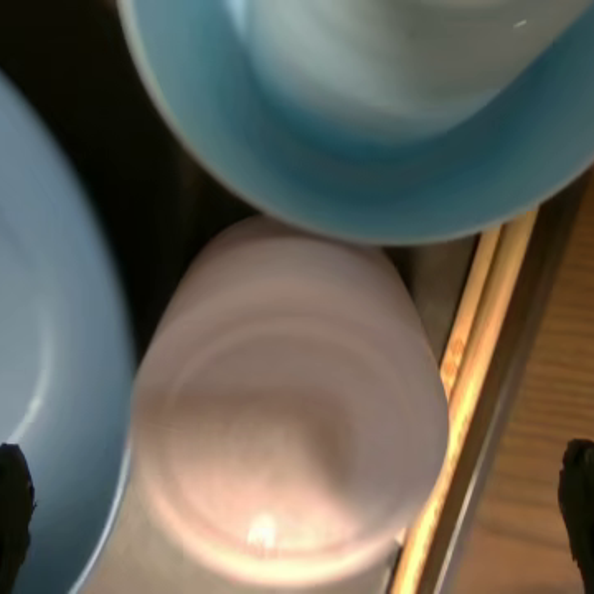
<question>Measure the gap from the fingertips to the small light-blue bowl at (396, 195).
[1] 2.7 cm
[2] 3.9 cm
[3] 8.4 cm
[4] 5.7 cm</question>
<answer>3</answer>
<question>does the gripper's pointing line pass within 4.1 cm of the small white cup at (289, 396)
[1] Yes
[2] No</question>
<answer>1</answer>
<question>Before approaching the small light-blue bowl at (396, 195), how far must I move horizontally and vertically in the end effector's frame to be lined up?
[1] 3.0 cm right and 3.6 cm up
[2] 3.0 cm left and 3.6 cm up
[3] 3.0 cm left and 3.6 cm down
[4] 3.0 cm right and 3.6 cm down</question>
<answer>1</answer>
